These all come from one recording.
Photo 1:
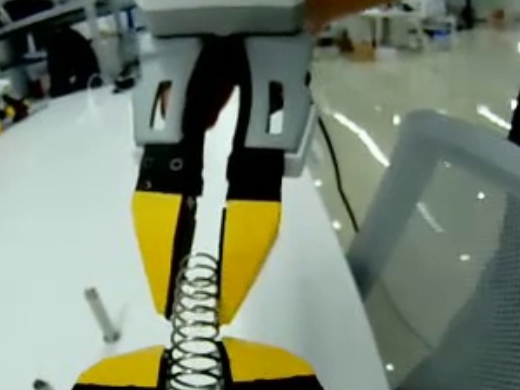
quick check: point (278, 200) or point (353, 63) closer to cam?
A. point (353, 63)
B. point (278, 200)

B

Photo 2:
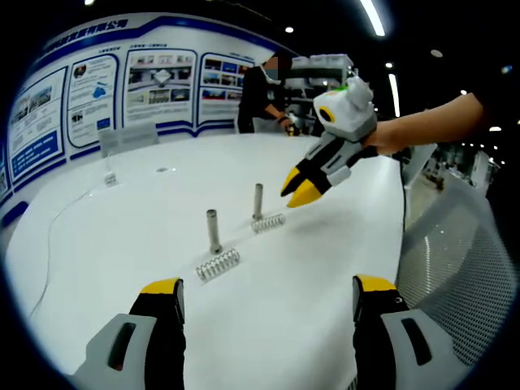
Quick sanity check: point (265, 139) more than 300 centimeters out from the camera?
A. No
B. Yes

A

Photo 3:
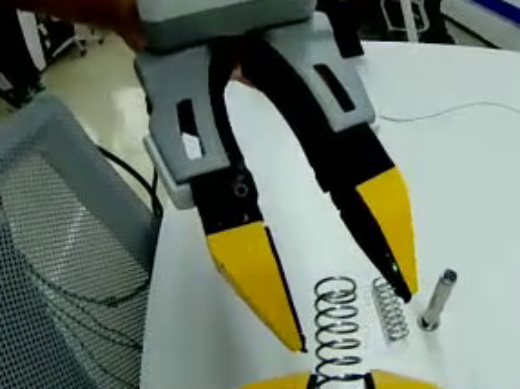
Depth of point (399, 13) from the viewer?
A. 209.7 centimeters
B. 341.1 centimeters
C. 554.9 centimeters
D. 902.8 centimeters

A

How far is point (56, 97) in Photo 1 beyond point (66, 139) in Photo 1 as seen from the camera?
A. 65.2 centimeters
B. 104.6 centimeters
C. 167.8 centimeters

B

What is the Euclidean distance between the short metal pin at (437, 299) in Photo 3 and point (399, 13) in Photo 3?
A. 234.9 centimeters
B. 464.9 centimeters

A

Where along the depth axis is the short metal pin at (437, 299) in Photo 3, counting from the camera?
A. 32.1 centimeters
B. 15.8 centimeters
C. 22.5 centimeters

C

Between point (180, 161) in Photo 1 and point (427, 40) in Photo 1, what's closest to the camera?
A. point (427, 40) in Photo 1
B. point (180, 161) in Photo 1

B

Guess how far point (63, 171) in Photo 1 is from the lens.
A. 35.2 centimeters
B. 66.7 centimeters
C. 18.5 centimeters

B

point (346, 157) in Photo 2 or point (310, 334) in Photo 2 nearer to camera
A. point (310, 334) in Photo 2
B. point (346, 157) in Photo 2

A

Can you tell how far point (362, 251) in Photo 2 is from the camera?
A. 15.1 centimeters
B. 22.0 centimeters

B

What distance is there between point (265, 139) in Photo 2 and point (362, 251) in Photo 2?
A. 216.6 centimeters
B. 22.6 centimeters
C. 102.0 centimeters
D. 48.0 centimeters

C

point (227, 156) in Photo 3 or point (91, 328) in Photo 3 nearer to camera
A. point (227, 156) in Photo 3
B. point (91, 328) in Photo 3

A

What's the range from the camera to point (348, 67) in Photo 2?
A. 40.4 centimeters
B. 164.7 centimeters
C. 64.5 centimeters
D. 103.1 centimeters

B

